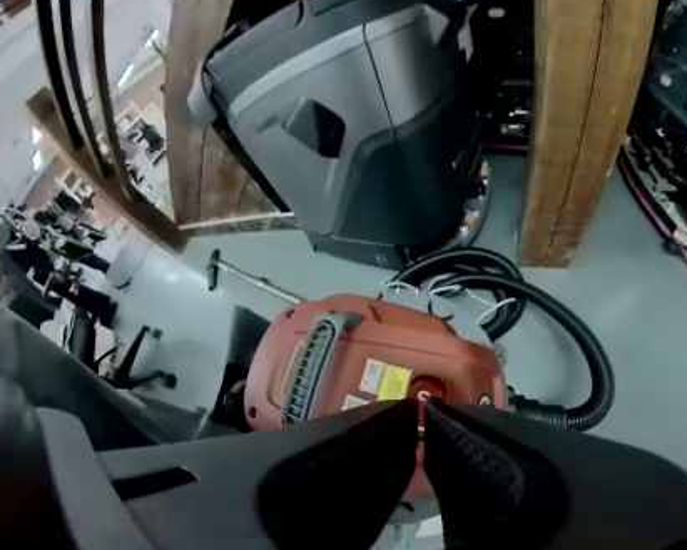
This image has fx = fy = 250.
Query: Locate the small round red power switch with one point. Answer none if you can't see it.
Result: x=425, y=388
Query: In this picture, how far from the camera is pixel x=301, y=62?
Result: 35.4 centimetres
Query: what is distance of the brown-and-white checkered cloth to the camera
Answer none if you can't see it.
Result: none
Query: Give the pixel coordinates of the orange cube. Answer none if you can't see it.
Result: none
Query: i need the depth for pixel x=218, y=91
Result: 48.5 centimetres
